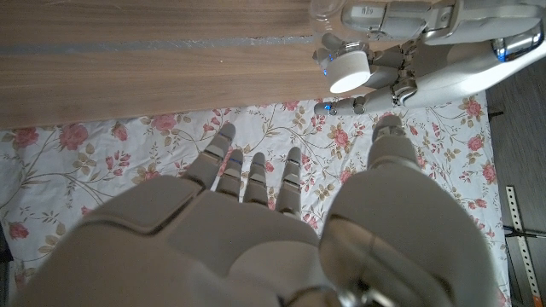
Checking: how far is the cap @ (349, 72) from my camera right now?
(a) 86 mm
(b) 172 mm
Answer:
(b) 172 mm
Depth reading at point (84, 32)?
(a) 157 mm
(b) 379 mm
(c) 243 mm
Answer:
(c) 243 mm
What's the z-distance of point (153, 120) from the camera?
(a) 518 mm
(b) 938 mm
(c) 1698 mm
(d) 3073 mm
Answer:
(a) 518 mm
